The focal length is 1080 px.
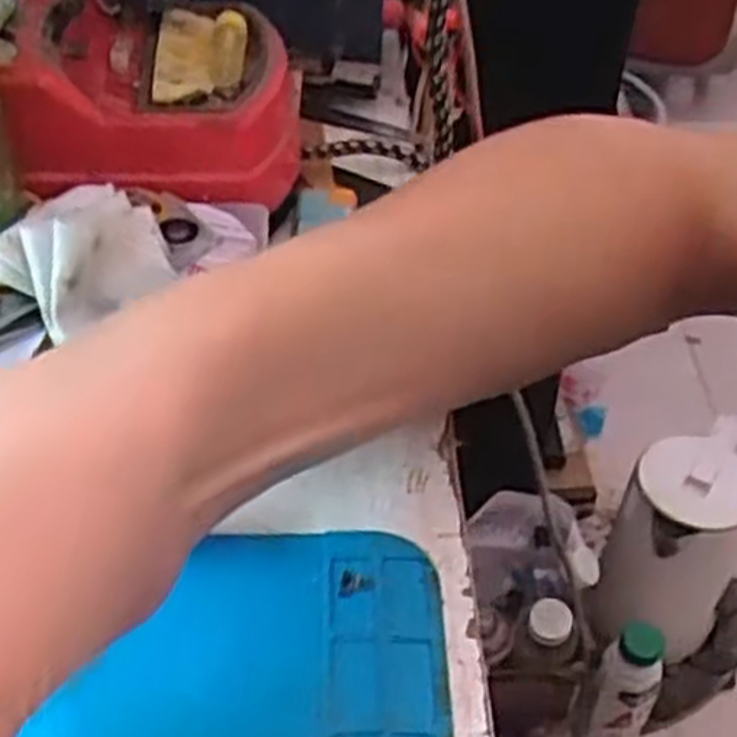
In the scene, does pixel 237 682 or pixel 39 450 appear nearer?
pixel 39 450

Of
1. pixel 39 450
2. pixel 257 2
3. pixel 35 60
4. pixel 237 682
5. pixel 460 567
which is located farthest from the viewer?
pixel 257 2

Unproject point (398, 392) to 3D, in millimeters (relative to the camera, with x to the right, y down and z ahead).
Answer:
(8, 7, 297)

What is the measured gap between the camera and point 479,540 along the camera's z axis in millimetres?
1129

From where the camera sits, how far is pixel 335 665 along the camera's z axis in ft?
0.933

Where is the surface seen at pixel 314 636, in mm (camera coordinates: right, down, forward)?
(-15, 73, 291)

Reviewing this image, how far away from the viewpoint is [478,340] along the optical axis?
1.055 ft

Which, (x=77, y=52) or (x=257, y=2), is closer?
(x=77, y=52)

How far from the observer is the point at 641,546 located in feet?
3.894

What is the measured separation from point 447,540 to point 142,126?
0.578 ft

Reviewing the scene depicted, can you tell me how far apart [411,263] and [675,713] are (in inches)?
40.68

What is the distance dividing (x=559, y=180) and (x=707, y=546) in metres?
0.995

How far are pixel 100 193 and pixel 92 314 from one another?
44mm

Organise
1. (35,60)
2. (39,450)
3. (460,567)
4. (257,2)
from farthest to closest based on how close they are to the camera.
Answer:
(257,2) → (35,60) → (460,567) → (39,450)

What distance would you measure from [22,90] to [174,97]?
0.173 feet

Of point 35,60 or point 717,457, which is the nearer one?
point 35,60

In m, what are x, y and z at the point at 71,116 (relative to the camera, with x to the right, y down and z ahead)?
(-0.099, -0.083, 0.370)

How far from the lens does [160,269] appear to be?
0.351 m

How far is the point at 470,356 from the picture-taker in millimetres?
321

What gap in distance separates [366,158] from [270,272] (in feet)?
0.683

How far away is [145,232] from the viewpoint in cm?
35.3

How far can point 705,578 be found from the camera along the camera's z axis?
4.045 ft

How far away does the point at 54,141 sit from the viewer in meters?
0.374
